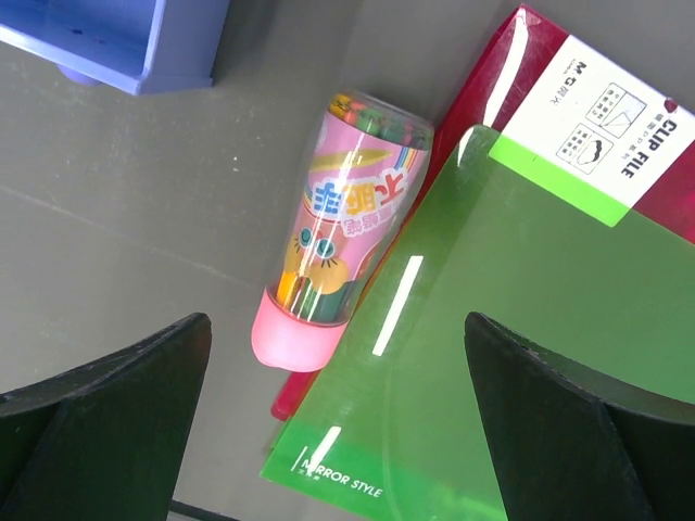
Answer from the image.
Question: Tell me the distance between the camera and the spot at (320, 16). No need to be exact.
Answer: Along the camera's viewing axis, the spot at (320, 16) is 18 centimetres out.

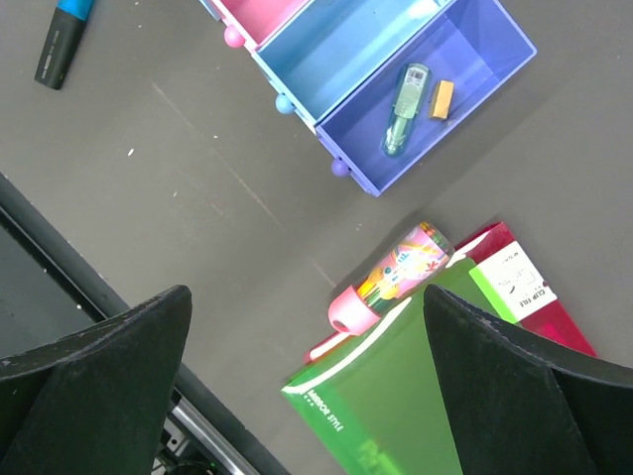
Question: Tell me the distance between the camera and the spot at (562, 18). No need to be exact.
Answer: Along the camera's viewing axis, the spot at (562, 18) is 36 centimetres out.

